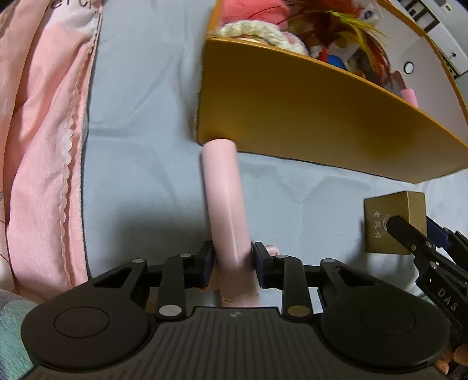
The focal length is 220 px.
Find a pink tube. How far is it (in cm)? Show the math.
Position in the image: (223, 186)
Edge pixels: (210, 226), (246, 221)
Apparent span = sqrt((246 - 210)**2 + (226 - 221)**2) = 36 px
True span ~ 2.5 cm
Depth = focal length * true span / apparent span = 220 * 2.5 / 36 = 15.3 cm
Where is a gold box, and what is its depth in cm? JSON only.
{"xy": [408, 205], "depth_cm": 15.2}
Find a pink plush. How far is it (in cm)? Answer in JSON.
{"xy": [270, 11], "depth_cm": 15.8}
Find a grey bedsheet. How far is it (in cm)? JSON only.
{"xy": [143, 198], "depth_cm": 17.1}
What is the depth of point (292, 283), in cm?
7.7
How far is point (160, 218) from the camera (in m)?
0.171
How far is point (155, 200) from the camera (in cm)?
17.3
